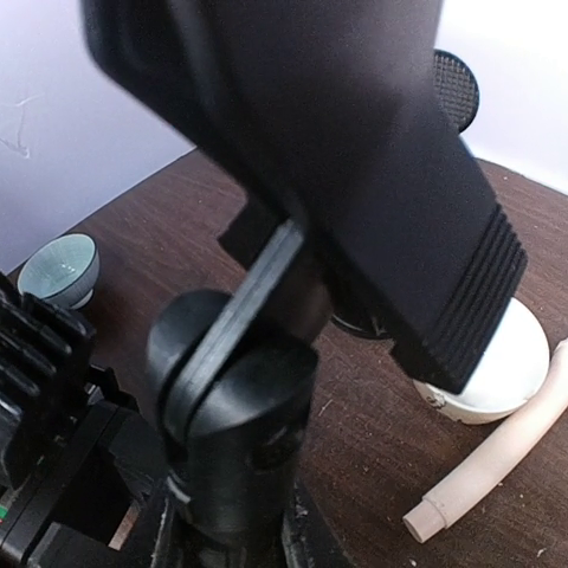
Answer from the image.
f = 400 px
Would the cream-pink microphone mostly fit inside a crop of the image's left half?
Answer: no
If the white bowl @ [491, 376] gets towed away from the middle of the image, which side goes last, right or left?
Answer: left
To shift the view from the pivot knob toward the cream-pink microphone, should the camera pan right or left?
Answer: right
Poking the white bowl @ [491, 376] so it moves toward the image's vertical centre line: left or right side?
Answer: right
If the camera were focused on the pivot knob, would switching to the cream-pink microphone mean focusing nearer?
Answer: no
